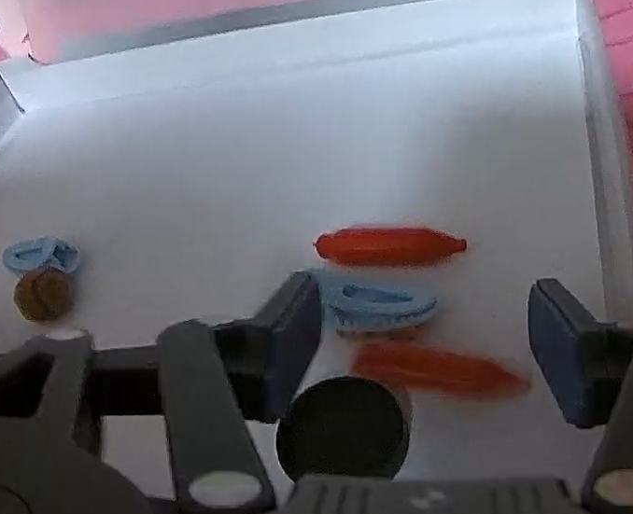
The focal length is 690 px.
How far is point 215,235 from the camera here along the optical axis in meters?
0.245

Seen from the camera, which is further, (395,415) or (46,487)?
(395,415)

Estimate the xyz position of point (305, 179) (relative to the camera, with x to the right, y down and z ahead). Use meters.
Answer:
(-0.004, -0.027, 0.247)

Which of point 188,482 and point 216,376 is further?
point 216,376

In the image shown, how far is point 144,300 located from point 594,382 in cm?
17.4

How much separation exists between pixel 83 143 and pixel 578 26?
0.735ft

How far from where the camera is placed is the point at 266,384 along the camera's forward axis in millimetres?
99

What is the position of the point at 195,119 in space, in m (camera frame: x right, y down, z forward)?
(-0.053, -0.057, 0.292)

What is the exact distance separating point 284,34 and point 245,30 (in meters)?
0.018

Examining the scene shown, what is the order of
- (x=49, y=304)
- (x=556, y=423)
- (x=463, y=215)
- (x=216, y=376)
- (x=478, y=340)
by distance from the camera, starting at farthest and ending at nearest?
1. (x=49, y=304)
2. (x=463, y=215)
3. (x=478, y=340)
4. (x=556, y=423)
5. (x=216, y=376)

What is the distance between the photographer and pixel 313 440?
17.7cm

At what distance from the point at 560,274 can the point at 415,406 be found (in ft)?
0.181

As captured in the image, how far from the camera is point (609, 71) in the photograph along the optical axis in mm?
190

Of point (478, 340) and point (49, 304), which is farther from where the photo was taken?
point (49, 304)

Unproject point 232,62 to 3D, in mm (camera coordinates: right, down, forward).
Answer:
(-38, -84, 299)

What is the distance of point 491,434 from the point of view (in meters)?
0.166

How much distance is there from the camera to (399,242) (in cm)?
20.5

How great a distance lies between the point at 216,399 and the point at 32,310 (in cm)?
18.3

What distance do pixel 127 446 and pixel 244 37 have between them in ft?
0.598

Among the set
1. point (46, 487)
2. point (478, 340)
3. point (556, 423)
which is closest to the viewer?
point (46, 487)

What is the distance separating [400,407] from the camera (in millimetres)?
173

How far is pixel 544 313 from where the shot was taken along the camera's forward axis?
112mm

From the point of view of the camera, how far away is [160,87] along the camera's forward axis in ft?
1.038
